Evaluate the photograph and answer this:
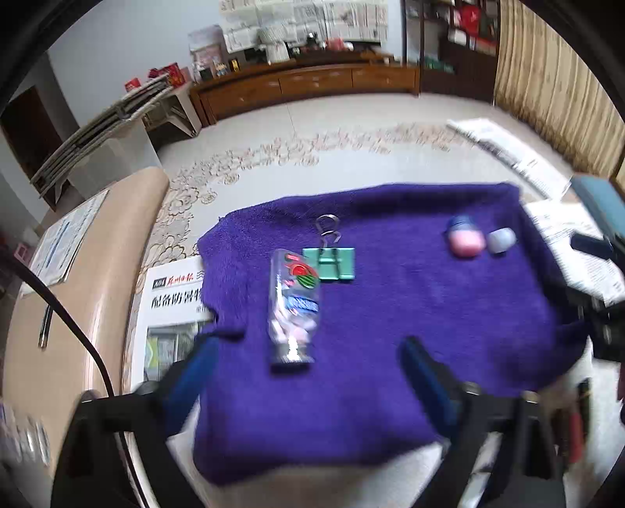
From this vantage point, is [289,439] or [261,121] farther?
[261,121]

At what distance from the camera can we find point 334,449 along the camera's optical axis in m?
0.130

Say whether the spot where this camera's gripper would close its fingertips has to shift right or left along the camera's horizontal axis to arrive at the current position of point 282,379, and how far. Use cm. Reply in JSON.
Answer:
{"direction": "left", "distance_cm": 1.9}

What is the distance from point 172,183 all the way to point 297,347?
1.206 ft

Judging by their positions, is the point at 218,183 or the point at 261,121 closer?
the point at 218,183

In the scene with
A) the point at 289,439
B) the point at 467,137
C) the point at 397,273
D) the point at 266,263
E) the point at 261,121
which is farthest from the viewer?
the point at 261,121

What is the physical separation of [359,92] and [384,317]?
2011mm

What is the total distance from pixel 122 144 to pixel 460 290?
1.394 metres

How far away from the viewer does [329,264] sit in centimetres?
19.9

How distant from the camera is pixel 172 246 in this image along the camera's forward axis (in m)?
0.263

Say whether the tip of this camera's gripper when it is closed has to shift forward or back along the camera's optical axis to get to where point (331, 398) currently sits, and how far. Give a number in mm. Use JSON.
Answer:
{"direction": "forward", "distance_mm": 22}

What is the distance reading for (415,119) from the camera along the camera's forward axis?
124.6 cm

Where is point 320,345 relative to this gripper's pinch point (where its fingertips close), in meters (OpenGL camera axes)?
(0.009, -0.020, -0.045)

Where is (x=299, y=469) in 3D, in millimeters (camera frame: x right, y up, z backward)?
(-6, -141, -129)

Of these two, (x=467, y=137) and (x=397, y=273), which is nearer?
(x=397, y=273)

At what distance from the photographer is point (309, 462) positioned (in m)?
0.121

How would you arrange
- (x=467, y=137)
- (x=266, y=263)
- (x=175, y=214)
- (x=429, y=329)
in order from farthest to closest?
(x=467, y=137) > (x=175, y=214) > (x=266, y=263) > (x=429, y=329)

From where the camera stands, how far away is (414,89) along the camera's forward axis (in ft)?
4.786

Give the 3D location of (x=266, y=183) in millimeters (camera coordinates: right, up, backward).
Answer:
(-55, 116, -299)

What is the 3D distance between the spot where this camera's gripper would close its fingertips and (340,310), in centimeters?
6.3

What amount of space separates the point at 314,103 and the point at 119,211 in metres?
1.737

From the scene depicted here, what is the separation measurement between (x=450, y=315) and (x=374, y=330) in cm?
6.8

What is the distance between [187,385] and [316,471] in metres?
0.123

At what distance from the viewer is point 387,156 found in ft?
1.001

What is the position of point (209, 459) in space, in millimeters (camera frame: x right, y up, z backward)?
(-69, -130, -118)

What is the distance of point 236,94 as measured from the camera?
4.554 feet

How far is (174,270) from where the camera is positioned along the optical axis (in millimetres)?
241
